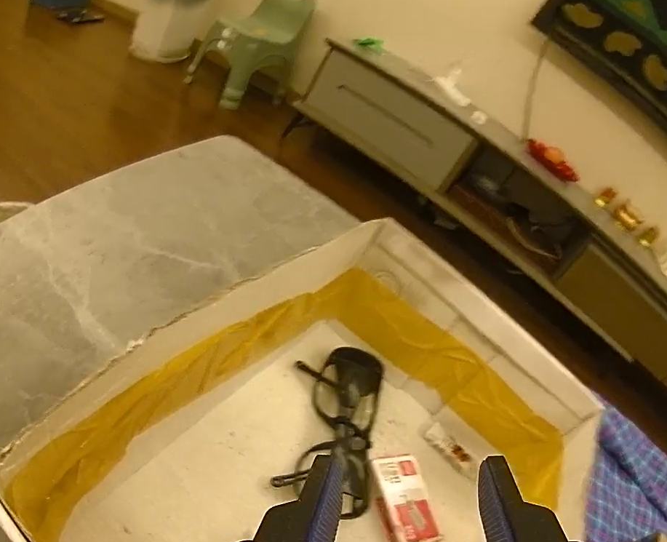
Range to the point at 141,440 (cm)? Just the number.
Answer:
23.1
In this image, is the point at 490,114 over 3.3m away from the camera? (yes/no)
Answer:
No
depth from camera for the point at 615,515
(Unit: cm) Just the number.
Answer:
35.7
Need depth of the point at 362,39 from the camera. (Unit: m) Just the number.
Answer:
1.557
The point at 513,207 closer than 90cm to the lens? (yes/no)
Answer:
No
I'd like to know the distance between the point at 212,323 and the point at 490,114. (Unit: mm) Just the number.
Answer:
1665
